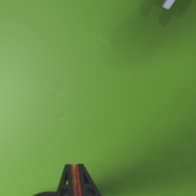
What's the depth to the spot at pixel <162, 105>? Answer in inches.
Roughly 10.1 in
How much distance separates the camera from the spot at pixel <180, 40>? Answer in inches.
Roughly 8.4 in
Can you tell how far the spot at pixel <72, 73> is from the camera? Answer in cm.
Roughly 20.9 cm
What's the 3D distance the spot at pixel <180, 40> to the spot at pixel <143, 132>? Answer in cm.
Roughly 12.6 cm
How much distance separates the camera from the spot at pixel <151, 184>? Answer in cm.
Roughly 34.7 cm
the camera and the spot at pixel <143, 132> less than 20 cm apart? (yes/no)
No
